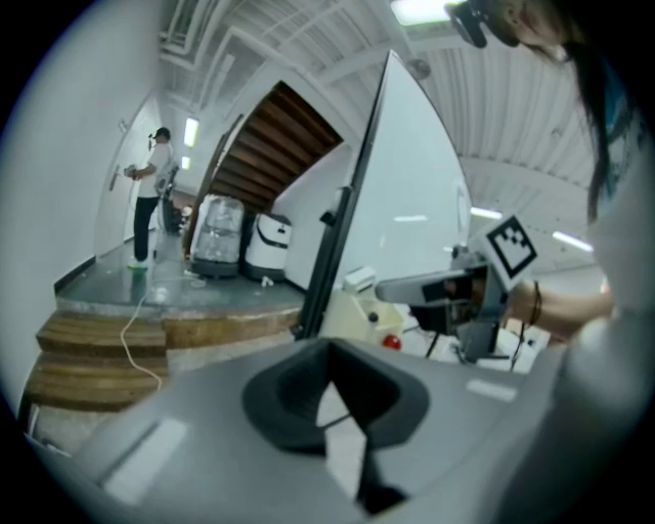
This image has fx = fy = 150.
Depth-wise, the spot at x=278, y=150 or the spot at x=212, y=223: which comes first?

The spot at x=212, y=223.

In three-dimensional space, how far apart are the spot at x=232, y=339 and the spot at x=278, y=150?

8.4 feet.

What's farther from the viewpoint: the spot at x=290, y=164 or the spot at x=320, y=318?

The spot at x=290, y=164.

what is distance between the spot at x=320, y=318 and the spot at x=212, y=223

7.1 feet.

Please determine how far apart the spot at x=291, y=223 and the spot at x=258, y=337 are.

5.7 feet.

